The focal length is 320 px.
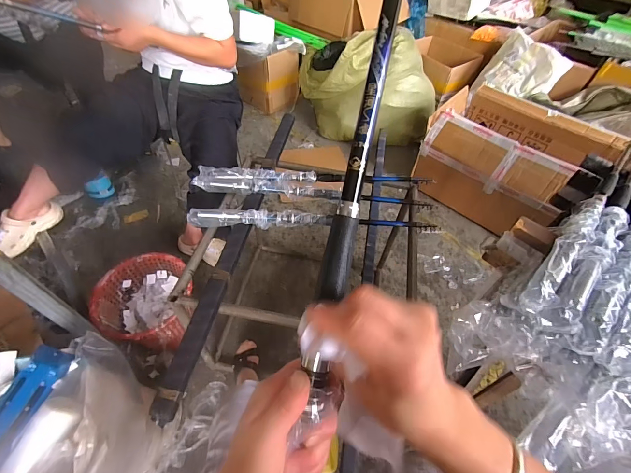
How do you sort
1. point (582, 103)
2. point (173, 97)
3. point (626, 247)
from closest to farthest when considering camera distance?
point (626, 247) → point (173, 97) → point (582, 103)

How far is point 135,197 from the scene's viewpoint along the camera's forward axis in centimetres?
148.1

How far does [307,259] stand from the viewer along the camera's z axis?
1351 mm

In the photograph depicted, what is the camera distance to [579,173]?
2.519 ft

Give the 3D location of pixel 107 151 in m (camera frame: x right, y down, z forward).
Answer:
(-0.679, -0.278, 1.043)

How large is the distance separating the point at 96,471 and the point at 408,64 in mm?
1901

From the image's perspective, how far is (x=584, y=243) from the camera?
1.732ft

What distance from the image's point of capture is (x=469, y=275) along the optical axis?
1.360m

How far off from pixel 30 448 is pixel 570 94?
7.365 feet

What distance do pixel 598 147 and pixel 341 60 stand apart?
1.193 meters

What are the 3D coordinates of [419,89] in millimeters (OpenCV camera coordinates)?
(553, -786, 1701)

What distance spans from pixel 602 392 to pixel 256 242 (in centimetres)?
111.9

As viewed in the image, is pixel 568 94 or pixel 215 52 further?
pixel 568 94

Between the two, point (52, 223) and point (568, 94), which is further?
point (568, 94)

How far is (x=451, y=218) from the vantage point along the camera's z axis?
1516mm

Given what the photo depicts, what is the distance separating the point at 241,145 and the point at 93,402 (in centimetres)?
140.6

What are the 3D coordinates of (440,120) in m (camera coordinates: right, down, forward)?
(0.544, -0.506, 1.387)

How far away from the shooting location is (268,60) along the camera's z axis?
1.745 meters

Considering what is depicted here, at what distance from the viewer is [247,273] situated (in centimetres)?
128.3

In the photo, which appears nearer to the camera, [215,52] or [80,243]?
[215,52]

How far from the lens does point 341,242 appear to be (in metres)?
0.240

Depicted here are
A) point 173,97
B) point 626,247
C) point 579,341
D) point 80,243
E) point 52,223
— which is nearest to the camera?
point 579,341

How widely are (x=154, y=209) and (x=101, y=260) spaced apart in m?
0.306
